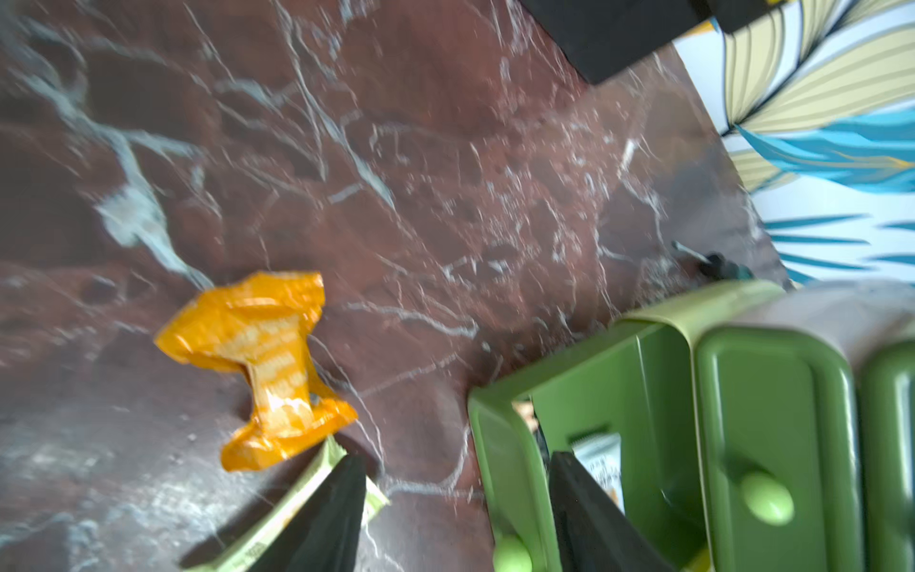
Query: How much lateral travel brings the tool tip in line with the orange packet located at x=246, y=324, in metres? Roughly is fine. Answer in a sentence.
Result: The side-to-side move that centers the gripper on the orange packet located at x=246, y=324 is 0.10 metres left.
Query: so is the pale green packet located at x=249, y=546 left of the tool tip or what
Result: Yep.
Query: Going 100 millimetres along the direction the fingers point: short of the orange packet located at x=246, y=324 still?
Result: Nope.
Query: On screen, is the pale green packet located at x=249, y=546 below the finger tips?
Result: Yep.
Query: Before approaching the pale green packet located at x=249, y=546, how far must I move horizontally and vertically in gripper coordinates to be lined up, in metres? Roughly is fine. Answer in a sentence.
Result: It's 0.10 metres left and 0.08 metres down in the gripper's frame.
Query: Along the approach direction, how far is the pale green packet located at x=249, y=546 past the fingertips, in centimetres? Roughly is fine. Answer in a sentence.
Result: For the fingertips to be even with the pale green packet located at x=249, y=546, the arm must advance 2 centimetres.
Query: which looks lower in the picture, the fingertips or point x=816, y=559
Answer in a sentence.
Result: In the picture, point x=816, y=559 appears lower than the fingertips.
